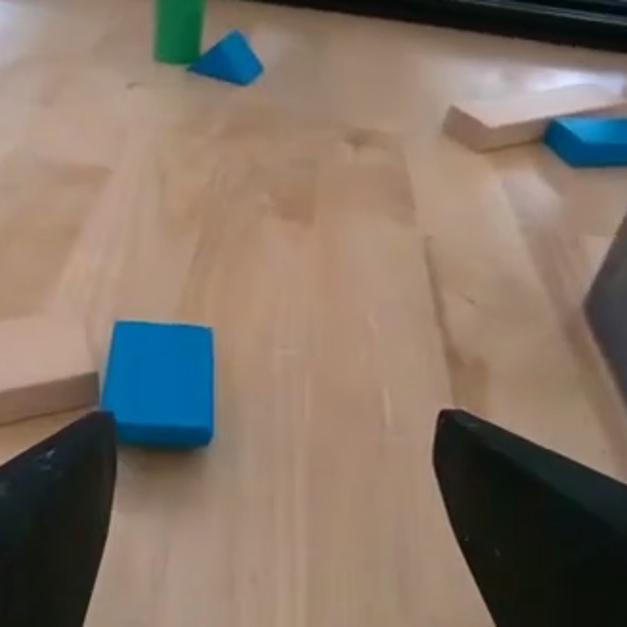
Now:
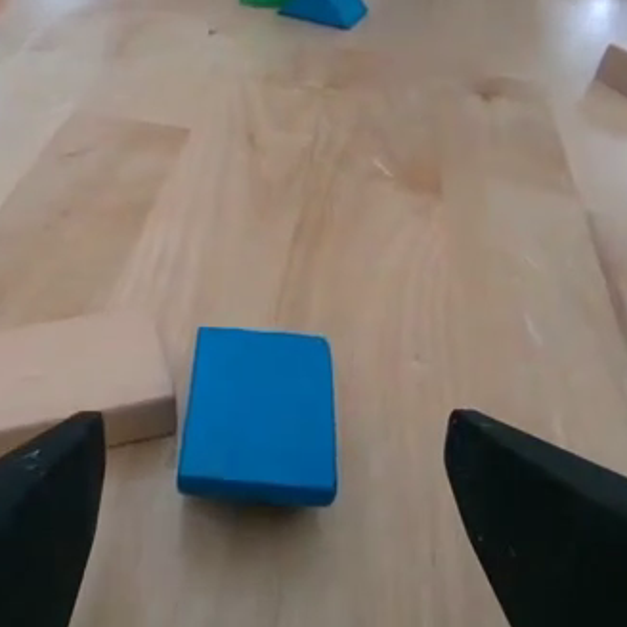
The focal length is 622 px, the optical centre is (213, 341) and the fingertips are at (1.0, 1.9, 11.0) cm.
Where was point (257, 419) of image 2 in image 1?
[155, 383]
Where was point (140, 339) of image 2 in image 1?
[70, 332]
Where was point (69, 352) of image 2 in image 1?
[16, 341]
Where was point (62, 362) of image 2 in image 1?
[10, 348]
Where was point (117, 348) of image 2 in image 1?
[52, 338]
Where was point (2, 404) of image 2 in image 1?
out of view
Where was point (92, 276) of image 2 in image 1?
[31, 285]
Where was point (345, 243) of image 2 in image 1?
[234, 260]
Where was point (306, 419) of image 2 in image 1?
[191, 382]
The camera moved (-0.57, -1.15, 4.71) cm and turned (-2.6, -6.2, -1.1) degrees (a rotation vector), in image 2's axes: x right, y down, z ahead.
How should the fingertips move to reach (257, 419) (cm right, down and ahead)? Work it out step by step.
Same point in image 1: (155, 383)
Lens distortion: small
Corrected for the turn = (155, 383) rotated by (2.6, 6.2, 1.1) degrees = (222, 354)
Disparity in y = 354 - 419 = -65 px
Pixels from centre = 354 - 341 = 13 px
Depth = (focal length * move down - pixels from centre * move ahead) / disparity = (622 * (-1.15) - 13 * 4.71) / (-65) = (-715.3 - 61.23) / (-65) = -776.53 / (-65) = 11.9 cm
Right of the camera = (x - centre x) * depth / focal length = (257 - 213) * 11.9 / 622 = 0.8 cm
Down from the camera = (y - centre y) * depth / focal length = (419 - 341) * 11.9 / 622 = 1.5 cm
From the fingertips = (right, down, depth) - fingertips = (0.8, 1.5, 11.9) - (1.0, 1.9, 11.0) = (-0.2, -0.4, 0.9) cm
Between the fingers? maybe
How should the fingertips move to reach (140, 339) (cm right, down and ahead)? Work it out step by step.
Same point in image 1: (70, 332)
Lens distortion: small
Corrected for the turn = (70, 332) rotated by (2.6, 6.2, 1.1) degrees = (140, 302)
Disparity in y = 302 - 339 = -37 px
Pixels from centre = 302 - 341 = -39 px
Depth = (focal length * move down - pixels from centre * move ahead) / disparity = (622 * (-1.15) - (-39) * 4.71) / (-37) = (-715.3 - (-183.69)) / (-37) = -531.61 / (-37) = 14.4 cm
Right of the camera = (x - centre x) * depth / focal length = (140 - 213) * 14.4 / 622 = -1.7 cm
Down from the camera = (y - centre y) * depth / focal length = (339 - 341) * 14.4 / 622 = 0.0 cm
From the fingertips = (right, down, depth) - fingertips = (-1.7, 0.0, 14.4) - (1.0, 1.9, 11.0) = (-2.7, -1.9, 3.4) cm
Between the fingers? no
